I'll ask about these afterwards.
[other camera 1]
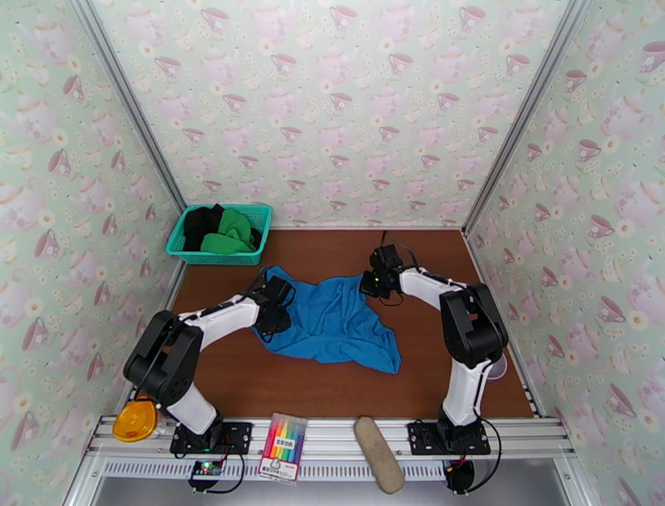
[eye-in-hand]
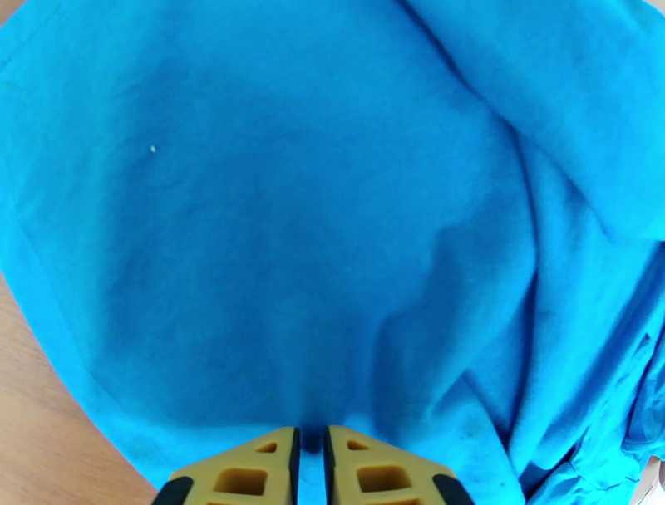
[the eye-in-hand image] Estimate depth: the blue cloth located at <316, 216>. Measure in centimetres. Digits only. 8.3
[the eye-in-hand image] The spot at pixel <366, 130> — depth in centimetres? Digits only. 7.9
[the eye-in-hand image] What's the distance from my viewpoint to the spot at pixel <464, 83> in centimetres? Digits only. 7.5
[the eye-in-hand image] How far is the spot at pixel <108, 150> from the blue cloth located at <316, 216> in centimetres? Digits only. 5.7
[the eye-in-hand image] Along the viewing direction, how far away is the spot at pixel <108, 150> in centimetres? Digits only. 7.4
